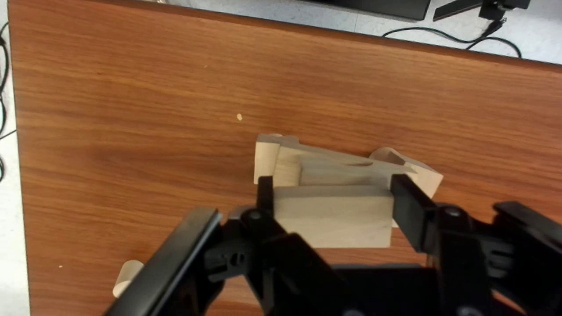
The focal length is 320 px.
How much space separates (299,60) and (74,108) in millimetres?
196

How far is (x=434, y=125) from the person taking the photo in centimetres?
27.3

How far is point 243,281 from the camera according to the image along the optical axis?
0.318m

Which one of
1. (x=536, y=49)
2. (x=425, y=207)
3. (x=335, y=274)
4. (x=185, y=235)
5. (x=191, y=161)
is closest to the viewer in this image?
(x=335, y=274)

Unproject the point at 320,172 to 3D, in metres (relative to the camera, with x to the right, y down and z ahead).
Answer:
(0.022, 0.008, 0.185)

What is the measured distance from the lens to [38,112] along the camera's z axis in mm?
279

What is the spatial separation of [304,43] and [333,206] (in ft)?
0.506

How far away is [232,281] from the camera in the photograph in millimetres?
318

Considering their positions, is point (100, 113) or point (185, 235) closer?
point (185, 235)

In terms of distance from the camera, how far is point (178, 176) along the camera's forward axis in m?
0.287

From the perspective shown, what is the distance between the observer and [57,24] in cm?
26.2

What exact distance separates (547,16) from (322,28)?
1.145 meters

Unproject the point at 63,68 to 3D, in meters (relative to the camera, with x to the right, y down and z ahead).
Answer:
(-0.183, -0.076, 0.270)

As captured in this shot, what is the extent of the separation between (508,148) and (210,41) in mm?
267

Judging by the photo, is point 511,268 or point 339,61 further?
point 339,61

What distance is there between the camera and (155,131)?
28.0cm

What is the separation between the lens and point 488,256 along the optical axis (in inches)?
4.56

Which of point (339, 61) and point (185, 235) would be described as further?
point (339, 61)

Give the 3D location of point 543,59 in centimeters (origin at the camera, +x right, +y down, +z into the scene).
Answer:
(84.6, -32.2, 103.9)

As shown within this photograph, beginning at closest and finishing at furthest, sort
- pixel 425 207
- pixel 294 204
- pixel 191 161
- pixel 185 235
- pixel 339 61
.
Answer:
pixel 185 235, pixel 425 207, pixel 294 204, pixel 339 61, pixel 191 161

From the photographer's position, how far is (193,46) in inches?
10.32

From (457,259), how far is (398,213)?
0.217 feet
